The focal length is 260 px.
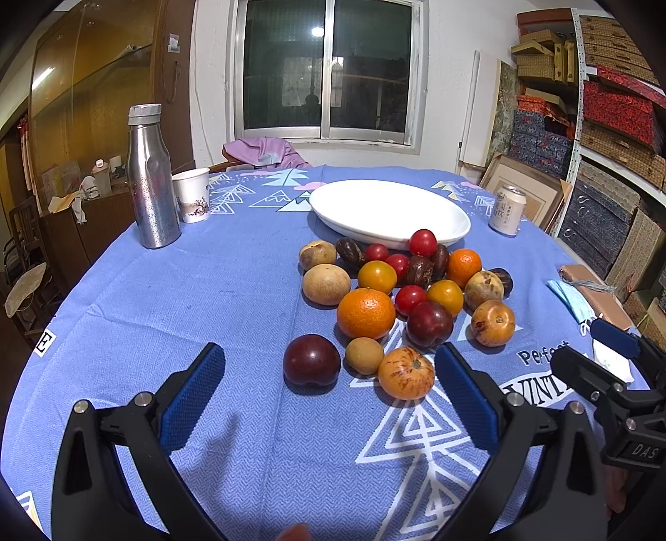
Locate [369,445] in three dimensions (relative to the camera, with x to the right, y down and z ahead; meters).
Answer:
(0.026, 0.110, 0.137)

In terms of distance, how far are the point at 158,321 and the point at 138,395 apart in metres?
0.184

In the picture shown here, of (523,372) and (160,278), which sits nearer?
(523,372)

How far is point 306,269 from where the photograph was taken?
272mm

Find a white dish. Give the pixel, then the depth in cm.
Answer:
(389, 213), 42.5 cm

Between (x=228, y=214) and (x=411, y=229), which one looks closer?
(x=411, y=229)

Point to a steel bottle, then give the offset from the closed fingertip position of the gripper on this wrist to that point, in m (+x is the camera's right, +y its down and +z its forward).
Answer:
[151, 179], offset (-0.246, -0.166, 0.144)

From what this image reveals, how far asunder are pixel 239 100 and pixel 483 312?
1673mm

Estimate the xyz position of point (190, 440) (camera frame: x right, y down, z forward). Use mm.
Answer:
(-93, 111, 126)

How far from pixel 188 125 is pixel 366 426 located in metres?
1.614

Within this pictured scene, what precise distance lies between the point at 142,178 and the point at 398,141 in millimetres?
1584

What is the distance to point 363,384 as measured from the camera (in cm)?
17.8

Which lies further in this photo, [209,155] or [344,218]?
[209,155]

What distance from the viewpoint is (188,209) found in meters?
0.379

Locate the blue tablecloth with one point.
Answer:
[209, 299]

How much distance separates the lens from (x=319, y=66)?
1.176 meters

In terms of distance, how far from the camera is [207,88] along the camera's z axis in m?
1.059

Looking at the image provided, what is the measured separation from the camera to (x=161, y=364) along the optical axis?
17.3 centimetres

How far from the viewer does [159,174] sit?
28.3 cm

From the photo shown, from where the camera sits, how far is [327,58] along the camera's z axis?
1116 millimetres

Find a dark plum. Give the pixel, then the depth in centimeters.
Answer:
(311,360), 15.9 centimeters
